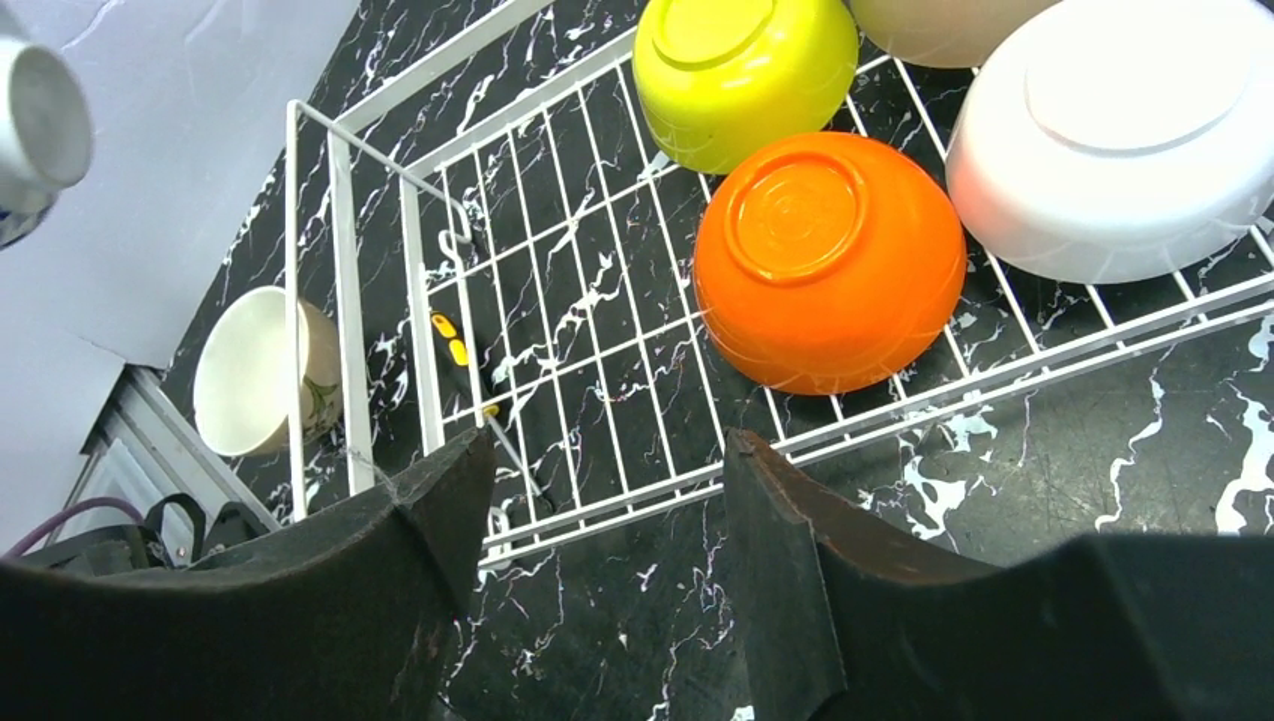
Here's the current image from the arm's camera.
[request] width of the orange bowl near (830, 248) (cm)?
[reply] ~10.6 centimetres
[request] How far is it from the yellow-green bowl near (745, 63) over to the orange bowl near (830, 248) (cm)?
[reply] ~10.3 centimetres
[request] Find which of the white bowl near (245, 389) and the orange bowl near (830, 248) lies farther from the camera.
[reply] the white bowl
[request] The rack near (457, 254) vs the yellow-green bowl near (745, 63), which is nearer the lens?
[reply] the yellow-green bowl
